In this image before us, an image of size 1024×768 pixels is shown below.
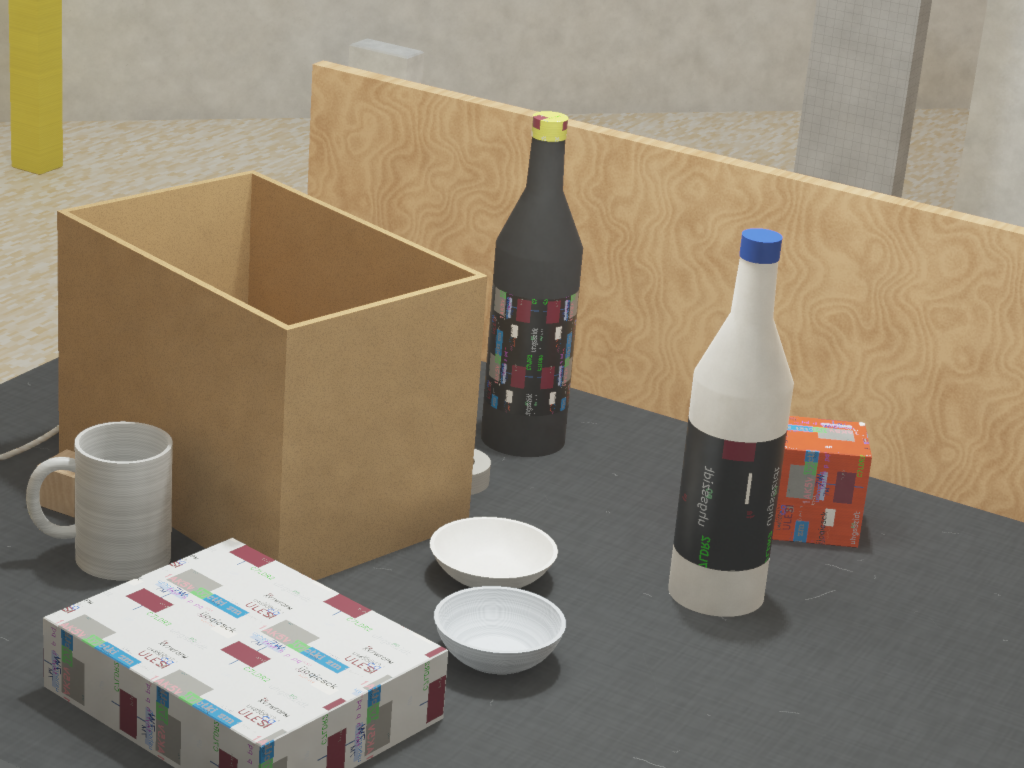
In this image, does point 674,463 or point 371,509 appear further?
point 674,463

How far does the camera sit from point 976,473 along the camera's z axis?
209.4 centimetres

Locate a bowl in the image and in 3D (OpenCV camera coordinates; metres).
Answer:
[493,552], at (-0.015, 0.135, 1.758)

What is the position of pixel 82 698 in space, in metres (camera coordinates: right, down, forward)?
(-0.296, 0.216, 1.510)

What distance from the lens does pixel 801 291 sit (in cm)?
212.6

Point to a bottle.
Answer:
(734, 447)

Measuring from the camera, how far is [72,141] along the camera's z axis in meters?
5.09

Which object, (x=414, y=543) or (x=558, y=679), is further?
(x=414, y=543)

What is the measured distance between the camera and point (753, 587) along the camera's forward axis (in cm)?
170.3

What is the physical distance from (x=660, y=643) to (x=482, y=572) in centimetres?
16.1

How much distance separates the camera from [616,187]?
7.190ft

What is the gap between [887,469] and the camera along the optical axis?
2141 mm

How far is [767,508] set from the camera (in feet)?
5.50

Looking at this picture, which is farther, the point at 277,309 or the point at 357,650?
the point at 277,309

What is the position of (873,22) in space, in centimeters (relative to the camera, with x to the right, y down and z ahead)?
(55.8, -55.8, 338.6)

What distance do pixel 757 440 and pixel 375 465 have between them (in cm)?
29.8

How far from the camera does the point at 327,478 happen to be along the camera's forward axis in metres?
1.68

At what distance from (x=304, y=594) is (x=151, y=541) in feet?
0.56

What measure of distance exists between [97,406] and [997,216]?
349.3cm
